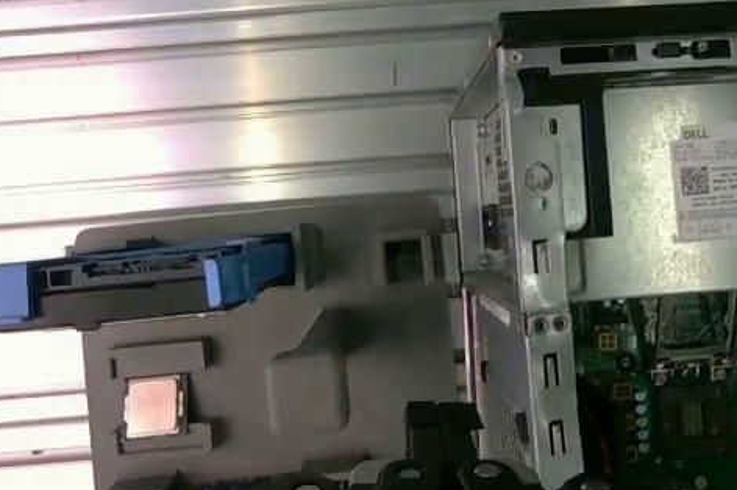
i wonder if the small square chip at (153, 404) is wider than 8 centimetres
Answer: no
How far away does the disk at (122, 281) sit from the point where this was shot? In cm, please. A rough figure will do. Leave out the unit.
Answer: 22
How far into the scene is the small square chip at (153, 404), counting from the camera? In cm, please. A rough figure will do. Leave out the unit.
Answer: 35
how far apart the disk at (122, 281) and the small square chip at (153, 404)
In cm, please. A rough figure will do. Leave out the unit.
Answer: 17
